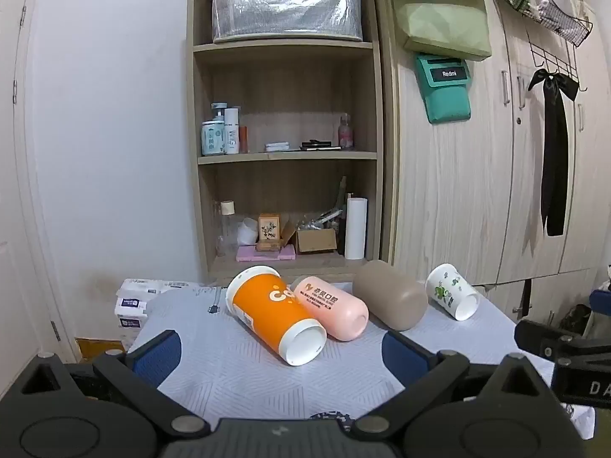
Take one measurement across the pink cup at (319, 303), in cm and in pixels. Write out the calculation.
Real size: about 12.1 cm
Edges: (291, 287), (365, 329)
Apparent size = sqrt((365 - 291)^2 + (329 - 287)^2) = 85 px
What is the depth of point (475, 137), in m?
0.664
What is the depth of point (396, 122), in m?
0.669
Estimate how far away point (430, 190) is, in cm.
71.8
